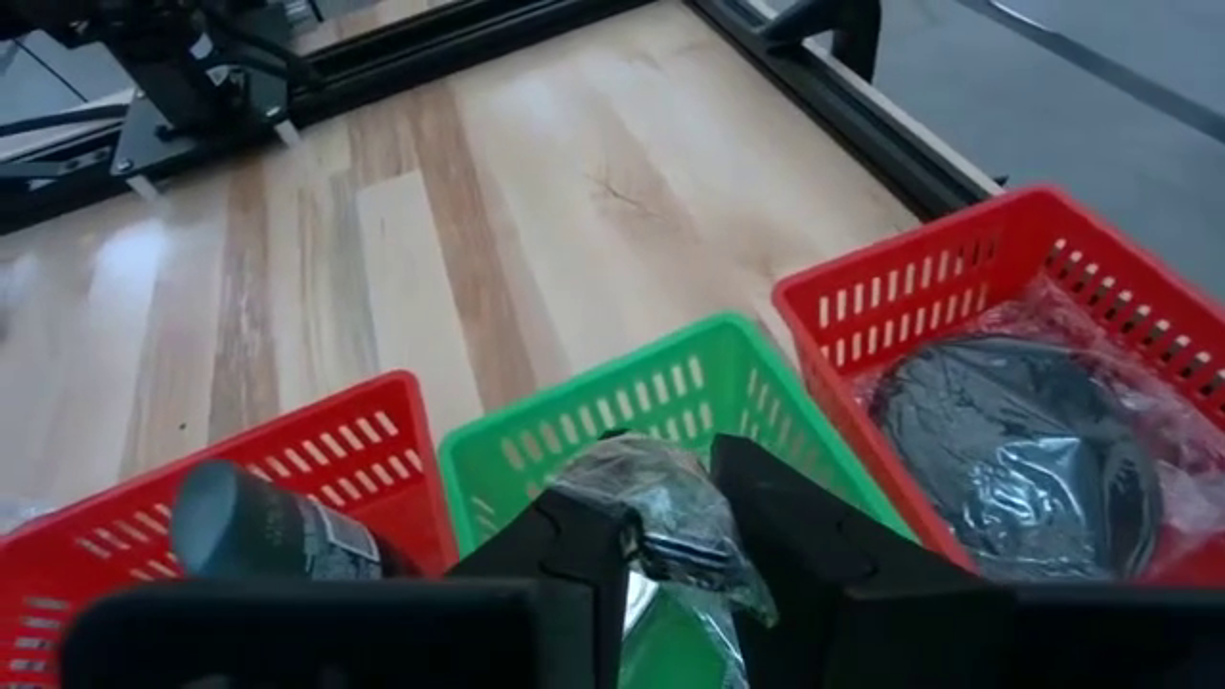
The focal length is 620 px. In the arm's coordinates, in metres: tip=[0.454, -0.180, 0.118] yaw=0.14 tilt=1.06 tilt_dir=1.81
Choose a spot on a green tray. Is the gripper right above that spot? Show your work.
Green tray: at (632, 406)
Where the gripper would land: (710, 634)
Offset right in the image ≈ -0.019 m
Offset up in the image ≈ 0.067 m
Image right, in the arm's axes = (cos(yaw), sin(yaw)) = (cos(0.14), sin(0.14)) = (0.990, 0.140)
Image up, in the arm's axes = (-sin(yaw), cos(yaw)) = (-0.140, 0.990)
Move = offset right × image right + offset up × image up = -0.019 × (0.990, 0.140) + 0.067 × (-0.140, 0.990) = (-0.028, 0.064) m
New position = tip + move = (0.454, -0.180) + (-0.028, 0.064) = (0.426, -0.116) m
Length of the move = √((-0.028)² + 0.064²) = 0.070 m
Lined up (within 0.02 m)? 0.070 ≥ 0.02, so no
